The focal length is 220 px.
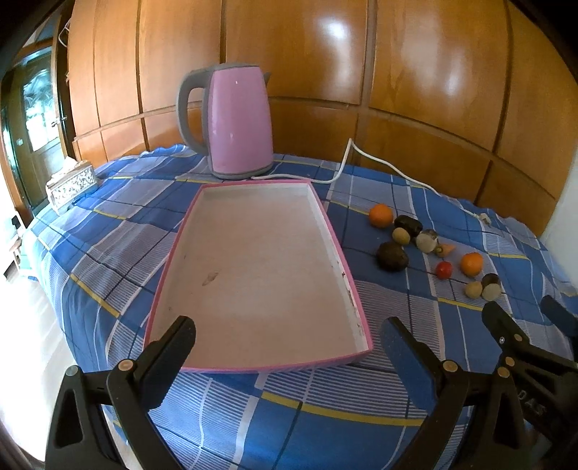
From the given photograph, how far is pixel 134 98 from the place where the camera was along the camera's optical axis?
0.538 metres

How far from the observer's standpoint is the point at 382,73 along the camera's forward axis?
1.162ft

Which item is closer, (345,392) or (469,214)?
(345,392)

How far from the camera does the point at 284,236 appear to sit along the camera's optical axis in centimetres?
29.7

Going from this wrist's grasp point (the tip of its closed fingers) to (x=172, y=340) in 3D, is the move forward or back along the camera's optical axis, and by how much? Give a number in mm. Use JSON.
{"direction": "back", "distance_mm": 50}

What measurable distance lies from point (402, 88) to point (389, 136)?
5.32 inches

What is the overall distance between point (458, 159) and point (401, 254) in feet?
1.372

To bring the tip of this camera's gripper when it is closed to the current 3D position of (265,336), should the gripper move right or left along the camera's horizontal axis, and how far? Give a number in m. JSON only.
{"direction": "left", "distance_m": 0.020}

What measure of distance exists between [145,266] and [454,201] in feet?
2.202

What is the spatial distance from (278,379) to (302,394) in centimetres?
2.4

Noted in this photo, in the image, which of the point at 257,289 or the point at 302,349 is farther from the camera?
the point at 257,289

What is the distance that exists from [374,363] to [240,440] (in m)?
0.137

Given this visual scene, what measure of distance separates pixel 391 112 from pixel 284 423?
23.83 inches

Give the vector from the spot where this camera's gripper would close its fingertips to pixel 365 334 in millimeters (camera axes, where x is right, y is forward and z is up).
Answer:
(65, 37, -34)

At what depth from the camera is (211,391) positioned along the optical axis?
155mm

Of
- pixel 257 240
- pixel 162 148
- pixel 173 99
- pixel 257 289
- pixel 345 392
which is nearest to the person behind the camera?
pixel 345 392

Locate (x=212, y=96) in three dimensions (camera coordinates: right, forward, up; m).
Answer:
(-0.143, 0.330, 0.297)

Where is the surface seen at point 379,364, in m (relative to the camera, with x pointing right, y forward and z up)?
(0.084, 0.172, -0.103)

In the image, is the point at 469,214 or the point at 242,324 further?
the point at 469,214

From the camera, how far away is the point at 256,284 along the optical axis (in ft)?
0.778

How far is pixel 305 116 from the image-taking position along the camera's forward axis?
0.491 m

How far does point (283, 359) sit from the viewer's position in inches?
6.94

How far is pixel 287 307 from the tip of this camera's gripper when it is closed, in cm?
8.9

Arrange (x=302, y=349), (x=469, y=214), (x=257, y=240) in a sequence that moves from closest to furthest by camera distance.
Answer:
(x=302, y=349) < (x=257, y=240) < (x=469, y=214)

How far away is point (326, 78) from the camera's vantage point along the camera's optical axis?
40.8 cm

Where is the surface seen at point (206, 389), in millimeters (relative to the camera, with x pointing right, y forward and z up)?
(-70, 155, -118)

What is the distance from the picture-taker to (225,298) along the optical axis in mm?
221
